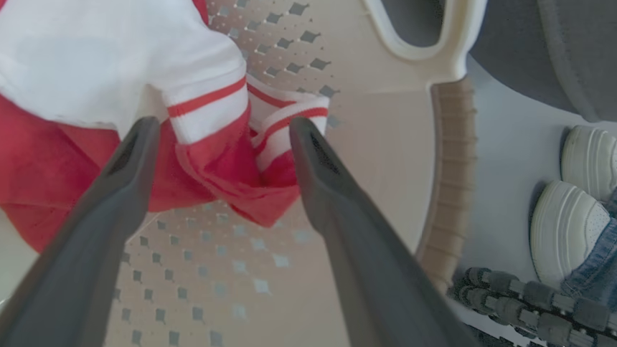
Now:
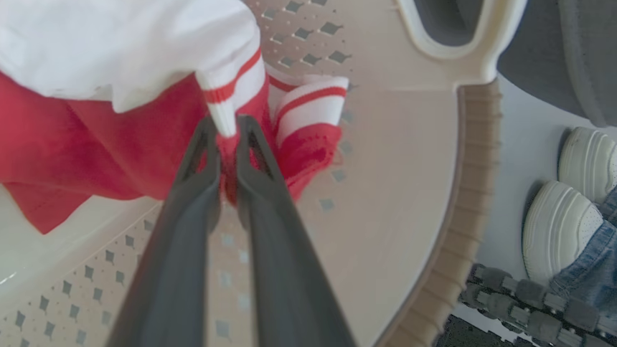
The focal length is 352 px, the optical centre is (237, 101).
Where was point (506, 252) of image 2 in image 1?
[515, 256]
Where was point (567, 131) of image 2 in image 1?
[566, 130]
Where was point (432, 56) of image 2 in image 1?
[405, 58]
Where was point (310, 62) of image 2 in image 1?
[293, 70]
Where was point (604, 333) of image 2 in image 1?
[615, 332]
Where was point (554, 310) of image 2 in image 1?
[563, 311]
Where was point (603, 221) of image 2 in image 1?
[610, 219]
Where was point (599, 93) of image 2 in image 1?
[586, 88]
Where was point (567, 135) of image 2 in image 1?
[567, 134]
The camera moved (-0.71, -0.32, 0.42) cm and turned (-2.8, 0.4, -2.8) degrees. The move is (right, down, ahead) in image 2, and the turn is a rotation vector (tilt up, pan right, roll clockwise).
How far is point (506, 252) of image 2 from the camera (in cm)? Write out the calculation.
In image 1: (515, 256)
Lens distortion: too large to triangulate
Estimated depth ≈ 44.2 cm
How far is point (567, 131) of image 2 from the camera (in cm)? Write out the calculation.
In image 1: (566, 130)
Lens distortion: too large to triangulate
Estimated depth ≈ 49.8 cm
